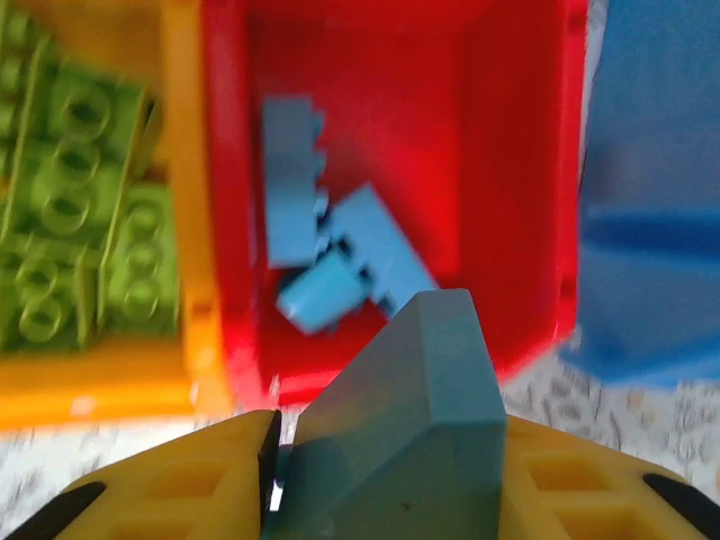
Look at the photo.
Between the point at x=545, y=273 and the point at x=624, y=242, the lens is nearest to the point at x=545, y=273.
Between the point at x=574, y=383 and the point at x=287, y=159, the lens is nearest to the point at x=287, y=159.
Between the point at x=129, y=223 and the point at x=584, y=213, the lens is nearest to the point at x=129, y=223.
